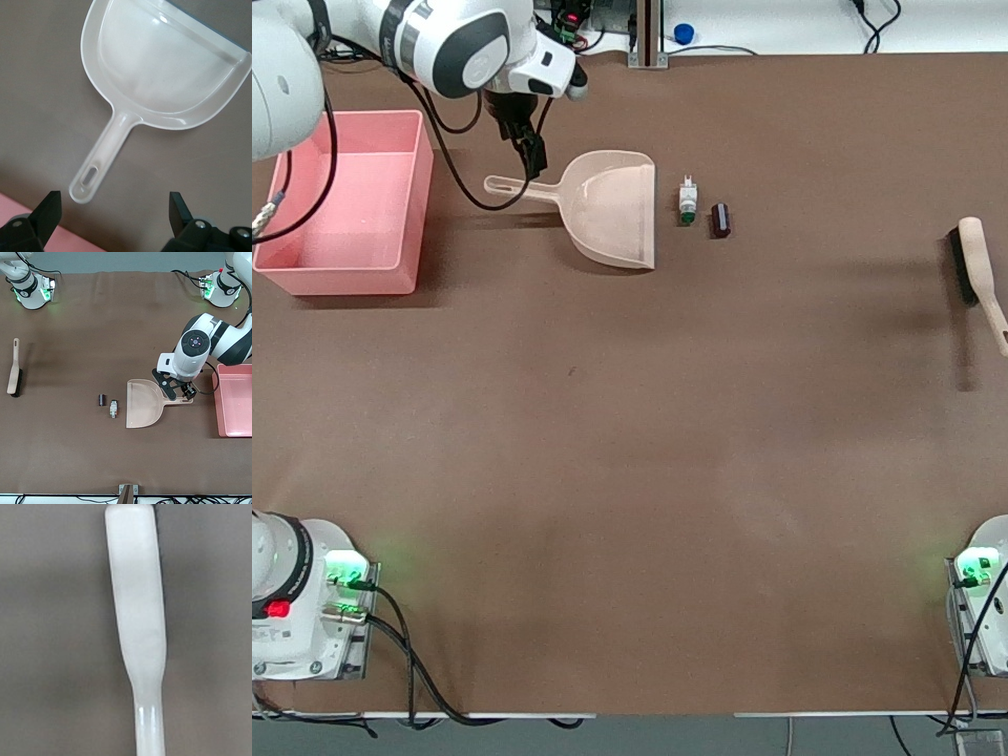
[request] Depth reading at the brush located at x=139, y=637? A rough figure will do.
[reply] 0.41 m
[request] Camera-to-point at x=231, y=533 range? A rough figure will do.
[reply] 0.42 m
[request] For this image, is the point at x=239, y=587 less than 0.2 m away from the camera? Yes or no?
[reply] no
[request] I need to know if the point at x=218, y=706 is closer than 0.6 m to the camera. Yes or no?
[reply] yes
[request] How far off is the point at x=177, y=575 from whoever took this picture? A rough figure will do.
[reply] 0.44 m
